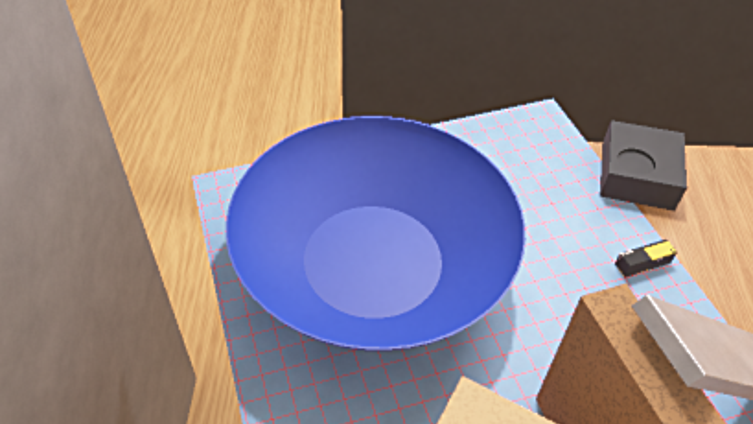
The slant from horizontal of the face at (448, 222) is 36°.
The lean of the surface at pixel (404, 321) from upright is 56°.
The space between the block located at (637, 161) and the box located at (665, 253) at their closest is 5.5 cm.
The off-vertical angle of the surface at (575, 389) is 0°.
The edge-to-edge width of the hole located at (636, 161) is 3.6 cm.
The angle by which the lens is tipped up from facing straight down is 40°.
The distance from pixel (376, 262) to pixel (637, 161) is 28.6 cm.
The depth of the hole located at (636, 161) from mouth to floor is 0.5 cm.
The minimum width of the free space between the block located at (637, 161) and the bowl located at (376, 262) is 12.3 cm.
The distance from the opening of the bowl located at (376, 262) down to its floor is 6.2 cm.
